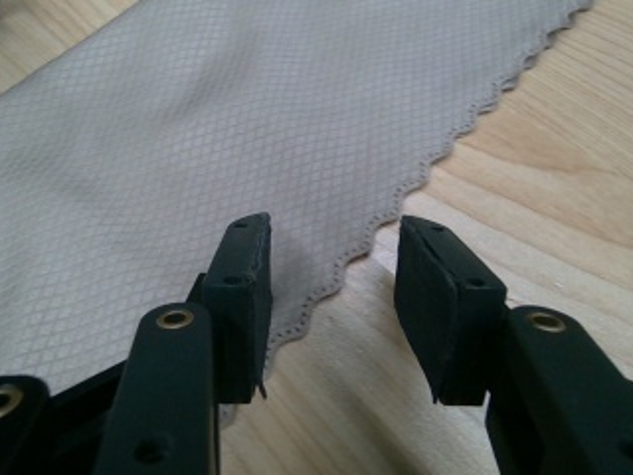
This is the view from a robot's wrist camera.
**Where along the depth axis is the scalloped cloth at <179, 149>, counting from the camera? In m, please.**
I'd estimate 0.132 m.

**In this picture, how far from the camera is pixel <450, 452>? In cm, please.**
It's 9.5 cm away.

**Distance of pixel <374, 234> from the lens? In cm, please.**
Looks like 11.9 cm.

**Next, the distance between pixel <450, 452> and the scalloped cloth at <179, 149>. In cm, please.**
The distance is about 11.0 cm.

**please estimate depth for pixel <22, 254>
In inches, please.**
The depth is 3.9 in.

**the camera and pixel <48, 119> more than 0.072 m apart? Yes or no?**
Yes

